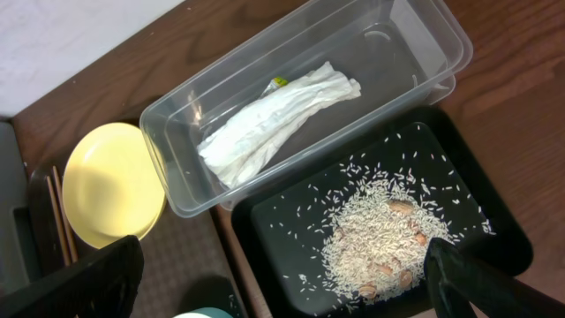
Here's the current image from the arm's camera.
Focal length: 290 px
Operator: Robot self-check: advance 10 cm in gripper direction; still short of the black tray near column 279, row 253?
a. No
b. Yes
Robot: b
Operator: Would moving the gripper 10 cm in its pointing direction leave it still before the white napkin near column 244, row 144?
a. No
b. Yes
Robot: b
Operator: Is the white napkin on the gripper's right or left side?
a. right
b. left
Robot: b
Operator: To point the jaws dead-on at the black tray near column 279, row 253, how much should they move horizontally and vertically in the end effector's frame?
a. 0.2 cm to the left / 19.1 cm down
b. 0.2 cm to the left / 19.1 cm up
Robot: a
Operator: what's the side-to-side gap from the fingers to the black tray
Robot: 0.2 cm to the left
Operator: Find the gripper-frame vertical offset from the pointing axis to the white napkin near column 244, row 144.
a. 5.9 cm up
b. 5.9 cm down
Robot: b
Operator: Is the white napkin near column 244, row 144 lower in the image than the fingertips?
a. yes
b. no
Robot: b
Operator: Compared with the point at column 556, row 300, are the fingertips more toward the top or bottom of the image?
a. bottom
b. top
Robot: b
